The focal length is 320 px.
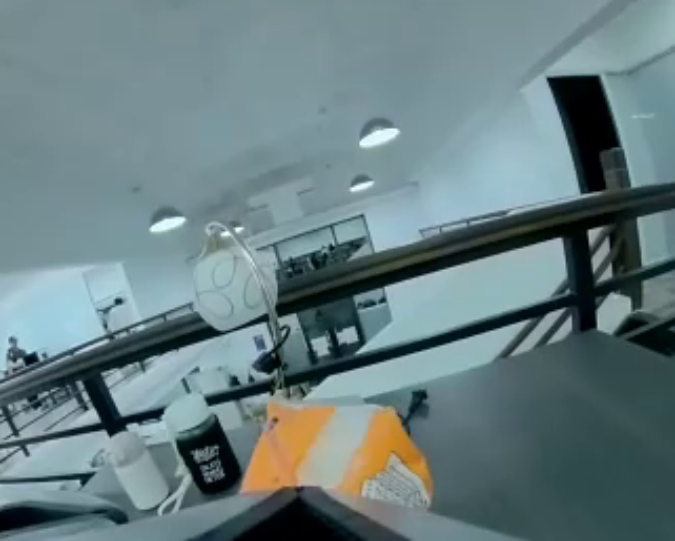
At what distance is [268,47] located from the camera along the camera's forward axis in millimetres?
3083

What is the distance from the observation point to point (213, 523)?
6.3cm

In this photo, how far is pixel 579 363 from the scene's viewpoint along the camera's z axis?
1.638 feet

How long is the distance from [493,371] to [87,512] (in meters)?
0.635

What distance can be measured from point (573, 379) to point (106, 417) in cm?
117.1

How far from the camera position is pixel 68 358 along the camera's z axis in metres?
0.743

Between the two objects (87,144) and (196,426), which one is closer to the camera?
(196,426)

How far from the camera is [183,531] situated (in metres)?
0.057

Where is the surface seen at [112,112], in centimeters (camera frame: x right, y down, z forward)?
(-233.0, -181.2, 288.3)

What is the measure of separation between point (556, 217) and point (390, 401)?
0.582m

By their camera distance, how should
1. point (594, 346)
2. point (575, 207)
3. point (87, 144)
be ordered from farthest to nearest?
point (87, 144)
point (575, 207)
point (594, 346)

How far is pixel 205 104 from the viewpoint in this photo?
351.3cm

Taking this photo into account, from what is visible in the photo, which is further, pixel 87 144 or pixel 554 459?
pixel 87 144

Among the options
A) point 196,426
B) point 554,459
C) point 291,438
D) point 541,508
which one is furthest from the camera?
point 196,426

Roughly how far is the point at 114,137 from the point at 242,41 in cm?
184.5

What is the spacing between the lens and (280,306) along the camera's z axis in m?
0.707

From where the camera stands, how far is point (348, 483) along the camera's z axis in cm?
10.1

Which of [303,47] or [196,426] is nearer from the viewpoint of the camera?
[196,426]

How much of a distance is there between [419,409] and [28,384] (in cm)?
119.9

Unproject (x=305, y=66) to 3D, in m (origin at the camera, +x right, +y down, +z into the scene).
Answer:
(-0.321, -2.419, 3.573)

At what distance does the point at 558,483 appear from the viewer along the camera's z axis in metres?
0.273

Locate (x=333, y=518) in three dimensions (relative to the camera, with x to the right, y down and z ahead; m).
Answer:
(0.000, 0.066, 0.069)

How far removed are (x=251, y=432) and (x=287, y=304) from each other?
0.292 meters
